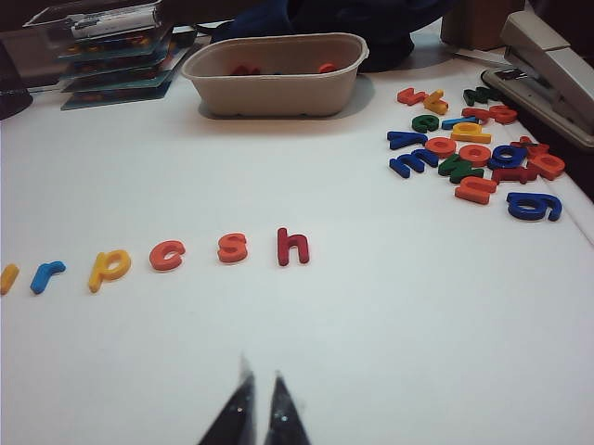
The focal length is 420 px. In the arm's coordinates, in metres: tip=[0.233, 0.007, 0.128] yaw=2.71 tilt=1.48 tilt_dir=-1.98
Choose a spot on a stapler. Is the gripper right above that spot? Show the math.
Stapler: pixel (549, 81)
Going straight down, the gripper lands: below the picture
Error right in the picture ~ 0.204 m
Error up in the picture ~ 0.308 m
Picture right, in the arm's axes = (cos(yaw), sin(yaw)) = (cos(2.71), sin(2.71)) = (-0.908, 0.418)
Picture up, in the arm's axes = (-sin(yaw), cos(yaw)) = (-0.418, -0.908)
Move = error right * picture right + error up * picture up = 0.204 * (-0.908, 0.418) + 0.308 * (-0.418, -0.908) = (-0.314, -0.194) m
New position = tip + move = (0.233, 0.007) + (-0.314, -0.194) = (-0.081, -0.187) m
Distance to move = sqrt((-0.314)**2 + (-0.194)**2) = 0.369 m
Lined up (within 0.02 m)? 0.369 >= 0.02, so no
